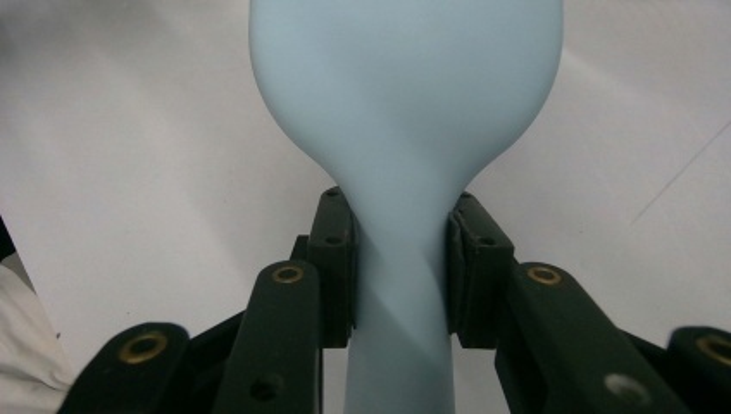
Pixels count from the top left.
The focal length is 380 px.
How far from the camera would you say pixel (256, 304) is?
63 millimetres from the camera.
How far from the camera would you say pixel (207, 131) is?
188 millimetres from the camera.
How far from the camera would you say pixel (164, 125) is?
191 millimetres from the camera.
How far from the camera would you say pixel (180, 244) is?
166 millimetres from the camera.
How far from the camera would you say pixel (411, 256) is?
88 millimetres from the camera.
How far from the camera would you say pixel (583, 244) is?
150 millimetres from the camera.
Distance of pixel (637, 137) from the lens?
Approximately 165 millimetres.
